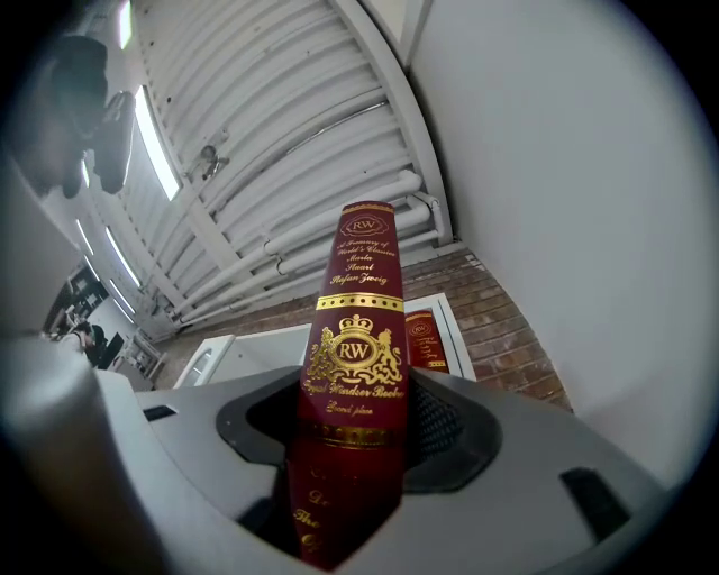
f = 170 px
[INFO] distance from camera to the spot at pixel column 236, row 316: 162.7 centimeters
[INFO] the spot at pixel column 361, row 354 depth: 7.3 centimeters
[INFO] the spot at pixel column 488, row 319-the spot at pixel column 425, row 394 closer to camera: The spot at pixel column 425, row 394
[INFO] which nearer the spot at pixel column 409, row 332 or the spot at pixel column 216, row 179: The spot at pixel column 409, row 332
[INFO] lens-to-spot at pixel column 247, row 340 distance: 52.7 centimeters
